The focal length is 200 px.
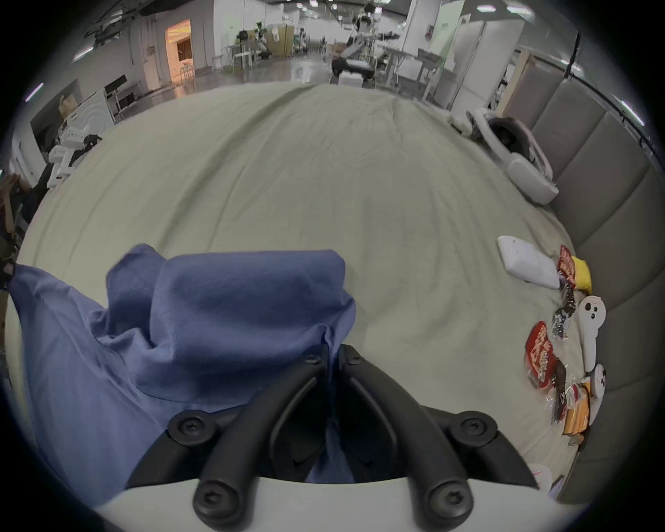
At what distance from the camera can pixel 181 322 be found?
0.294ft

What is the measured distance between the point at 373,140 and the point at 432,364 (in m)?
0.253

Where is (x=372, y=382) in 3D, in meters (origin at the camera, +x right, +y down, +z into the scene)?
(0.016, 0.047, 0.070)

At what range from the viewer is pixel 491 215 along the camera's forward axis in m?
0.186

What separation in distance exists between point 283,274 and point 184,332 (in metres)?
0.069

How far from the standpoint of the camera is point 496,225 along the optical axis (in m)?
0.179

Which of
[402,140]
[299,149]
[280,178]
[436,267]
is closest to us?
[436,267]

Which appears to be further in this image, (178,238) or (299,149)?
(299,149)

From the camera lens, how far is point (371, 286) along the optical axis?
128 millimetres

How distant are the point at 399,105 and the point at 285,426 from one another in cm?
54.1

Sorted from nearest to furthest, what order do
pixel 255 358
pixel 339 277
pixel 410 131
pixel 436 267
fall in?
pixel 255 358 < pixel 339 277 < pixel 436 267 < pixel 410 131

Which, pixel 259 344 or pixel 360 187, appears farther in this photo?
pixel 360 187

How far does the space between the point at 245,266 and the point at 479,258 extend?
19.5cm

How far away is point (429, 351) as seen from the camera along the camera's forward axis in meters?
0.112

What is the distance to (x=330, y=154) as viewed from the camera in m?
0.191

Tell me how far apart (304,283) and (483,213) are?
22.0 cm

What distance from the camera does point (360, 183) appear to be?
0.568 ft

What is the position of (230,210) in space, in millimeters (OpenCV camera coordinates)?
(-83, -45, 143)

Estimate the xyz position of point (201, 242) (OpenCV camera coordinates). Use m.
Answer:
(-0.099, -0.018, 0.127)

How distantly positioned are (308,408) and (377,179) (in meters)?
0.191

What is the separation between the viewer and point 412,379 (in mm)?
103

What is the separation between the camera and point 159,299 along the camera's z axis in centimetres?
9.0

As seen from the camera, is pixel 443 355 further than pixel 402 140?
No
